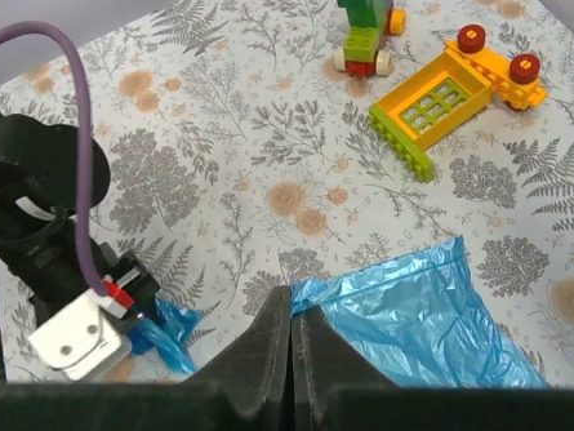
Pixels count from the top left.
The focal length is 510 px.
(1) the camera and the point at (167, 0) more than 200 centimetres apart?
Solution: no
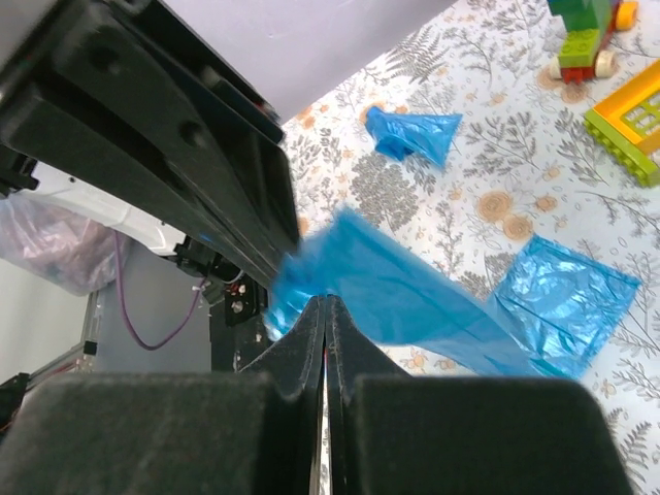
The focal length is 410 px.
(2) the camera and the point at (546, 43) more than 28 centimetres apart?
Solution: yes
